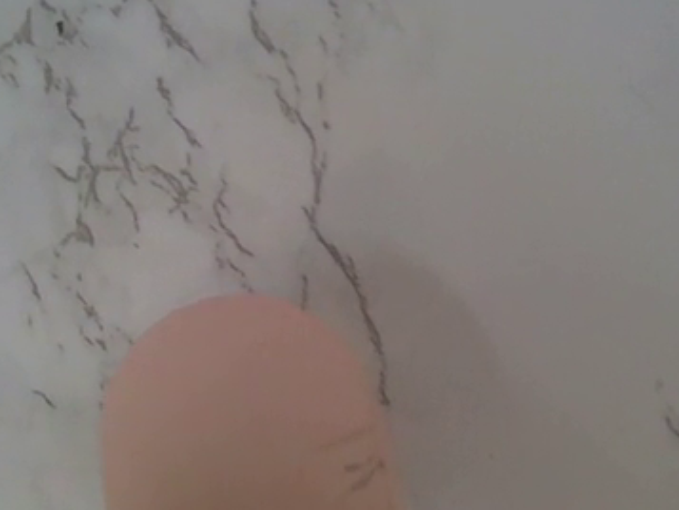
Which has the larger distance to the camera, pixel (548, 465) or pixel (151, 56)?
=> Pixel (151, 56)
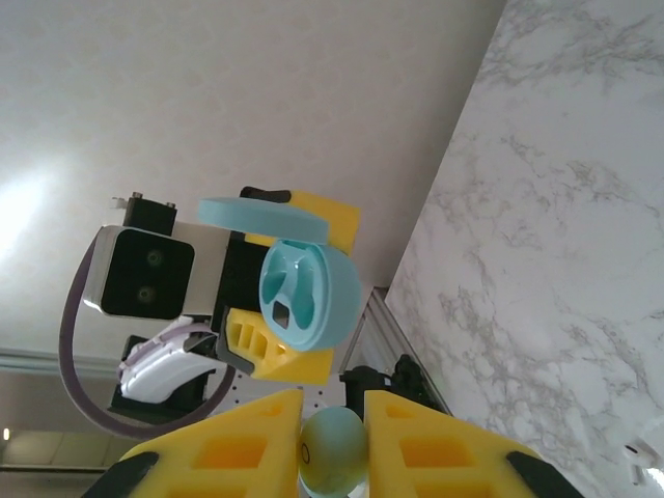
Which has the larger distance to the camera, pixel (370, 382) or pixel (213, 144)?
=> Pixel (213, 144)
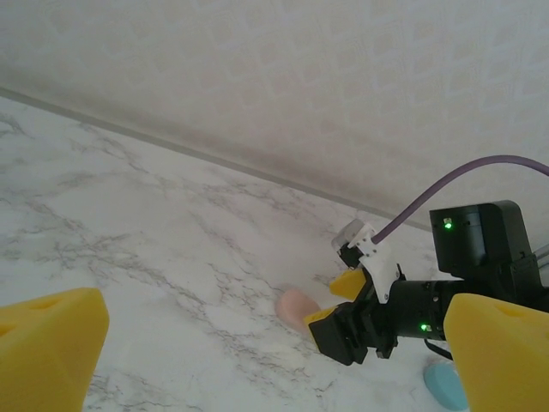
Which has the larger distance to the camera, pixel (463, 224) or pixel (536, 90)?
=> Pixel (536, 90)
